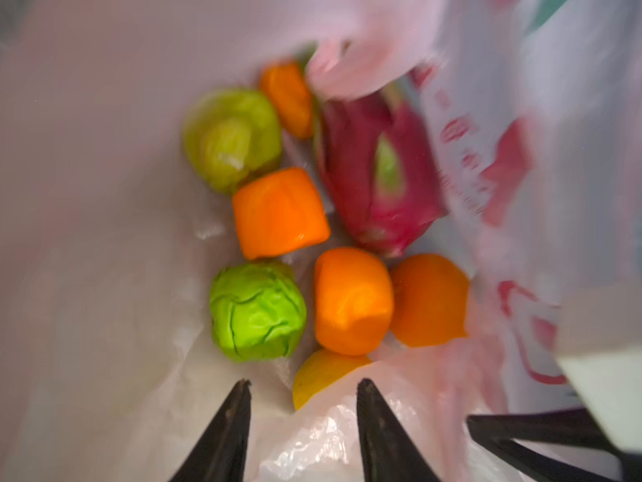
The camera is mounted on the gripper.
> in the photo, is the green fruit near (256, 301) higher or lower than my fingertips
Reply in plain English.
The green fruit near (256, 301) is higher in the photo.
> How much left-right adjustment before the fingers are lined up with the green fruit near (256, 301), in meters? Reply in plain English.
The lateral move that lines the hand up with the green fruit near (256, 301) is 0.030 m left.
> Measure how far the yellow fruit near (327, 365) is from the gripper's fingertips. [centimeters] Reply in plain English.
Measured at the fingertips, my distance to the yellow fruit near (327, 365) is 11.1 cm.
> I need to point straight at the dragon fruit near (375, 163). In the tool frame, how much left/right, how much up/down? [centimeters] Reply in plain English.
The in-plane displacement from the gripper axis to the dragon fruit near (375, 163) amounts to 4.5 cm right and 5.2 cm up.
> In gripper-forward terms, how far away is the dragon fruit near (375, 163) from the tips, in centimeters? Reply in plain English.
Depth-wise, along the approach, the dragon fruit near (375, 163) lies in front of the fingers by 10.6 cm.
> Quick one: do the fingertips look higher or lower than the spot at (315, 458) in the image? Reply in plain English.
The fingertips are higher in the image.
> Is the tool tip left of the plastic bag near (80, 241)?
no
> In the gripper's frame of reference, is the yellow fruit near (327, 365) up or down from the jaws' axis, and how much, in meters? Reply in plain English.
In the gripper's frame, the vertical correction needed to align with the yellow fruit near (327, 365) is 0.077 m down.
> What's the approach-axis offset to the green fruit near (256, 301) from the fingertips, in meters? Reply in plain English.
Moving straight along its axis, the tool tip reaches the level of the green fruit near (256, 301) after 0.081 m.
